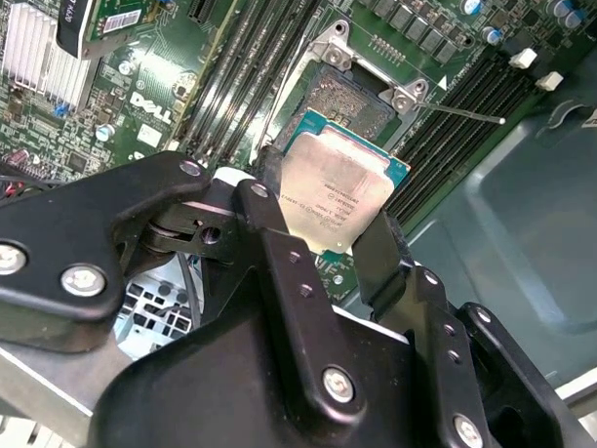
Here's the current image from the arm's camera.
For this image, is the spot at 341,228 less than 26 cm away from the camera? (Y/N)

Y

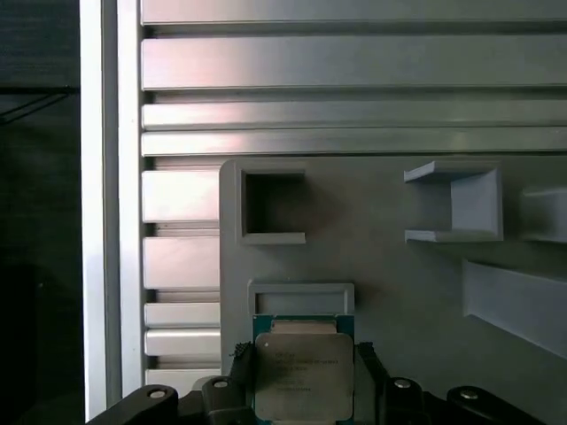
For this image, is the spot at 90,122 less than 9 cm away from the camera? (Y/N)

N

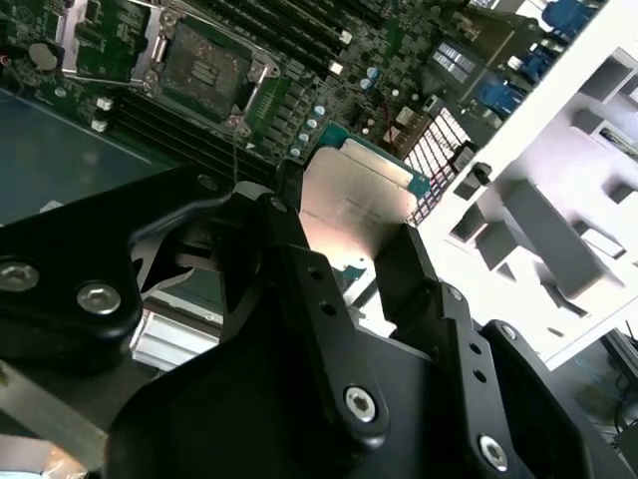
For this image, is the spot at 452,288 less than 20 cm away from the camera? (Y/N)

Y

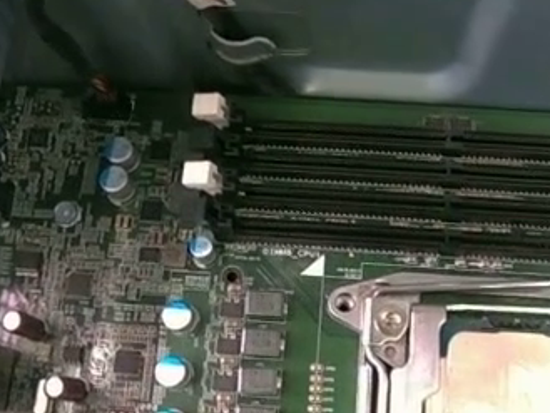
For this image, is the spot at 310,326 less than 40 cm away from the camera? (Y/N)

Y

